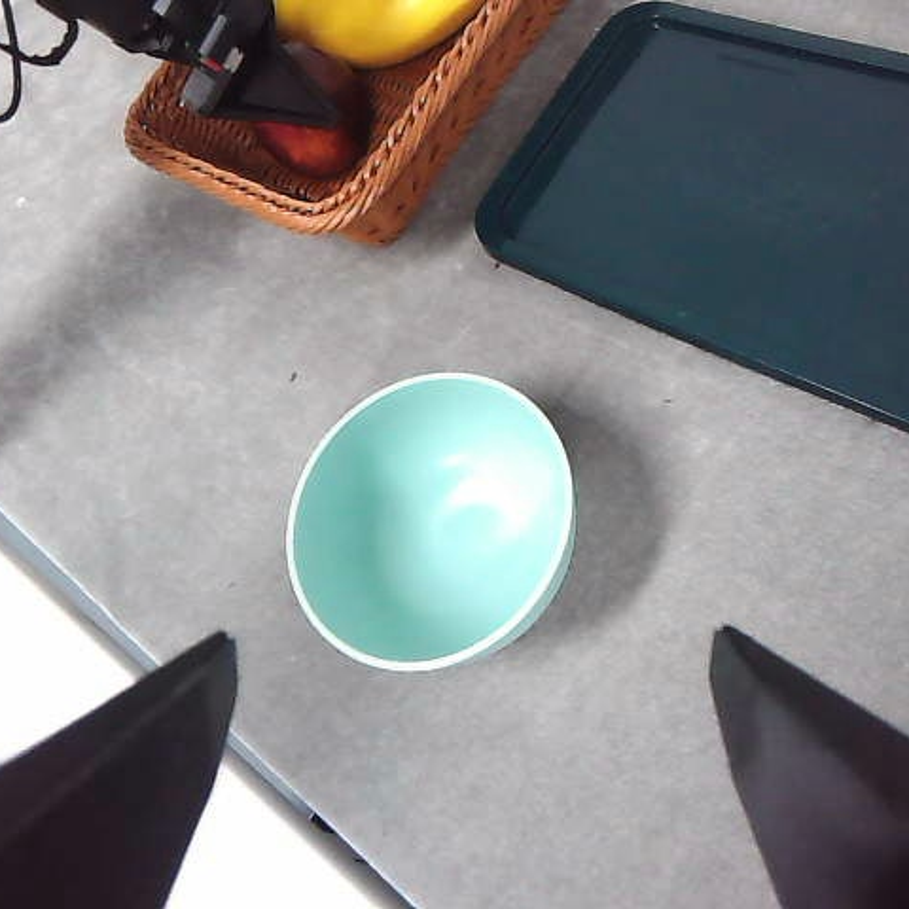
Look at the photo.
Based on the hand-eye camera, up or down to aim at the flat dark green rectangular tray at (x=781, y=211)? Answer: up
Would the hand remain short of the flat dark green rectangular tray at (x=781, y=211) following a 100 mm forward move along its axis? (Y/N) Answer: Y.
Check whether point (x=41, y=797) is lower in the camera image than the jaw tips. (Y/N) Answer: Y.
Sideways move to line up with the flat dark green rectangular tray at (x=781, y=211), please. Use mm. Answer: right by 137
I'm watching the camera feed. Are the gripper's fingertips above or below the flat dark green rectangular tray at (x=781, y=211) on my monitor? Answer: Below.
